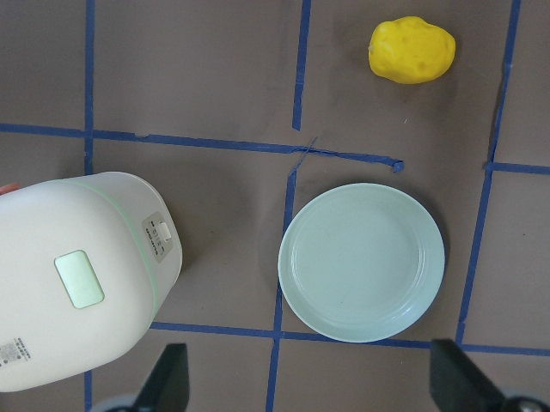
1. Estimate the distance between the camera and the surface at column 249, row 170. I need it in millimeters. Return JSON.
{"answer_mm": 483}
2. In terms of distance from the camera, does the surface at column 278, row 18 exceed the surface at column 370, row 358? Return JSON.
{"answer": false}
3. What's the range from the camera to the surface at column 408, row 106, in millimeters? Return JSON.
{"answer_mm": 470}
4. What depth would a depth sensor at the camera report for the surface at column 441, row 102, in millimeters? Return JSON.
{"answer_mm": 470}
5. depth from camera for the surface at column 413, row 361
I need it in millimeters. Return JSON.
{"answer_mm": 529}
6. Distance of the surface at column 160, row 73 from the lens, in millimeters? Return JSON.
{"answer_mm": 462}
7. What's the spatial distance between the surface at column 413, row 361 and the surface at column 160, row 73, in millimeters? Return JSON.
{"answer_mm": 487}
